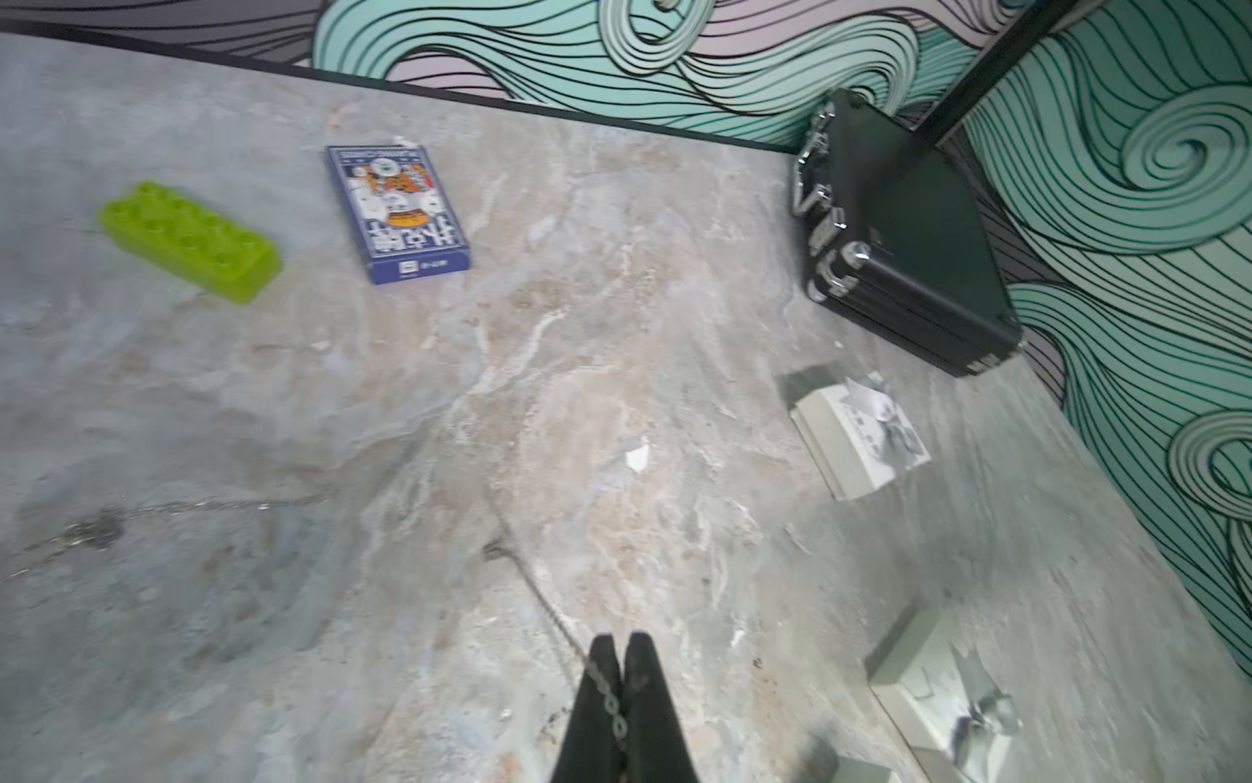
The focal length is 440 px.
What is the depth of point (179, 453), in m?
0.20
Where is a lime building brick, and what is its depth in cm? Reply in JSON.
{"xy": [190, 240], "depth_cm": 21.8}
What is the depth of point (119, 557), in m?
0.18
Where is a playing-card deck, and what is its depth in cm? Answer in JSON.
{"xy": [401, 215], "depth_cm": 27.1}
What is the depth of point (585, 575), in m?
0.24
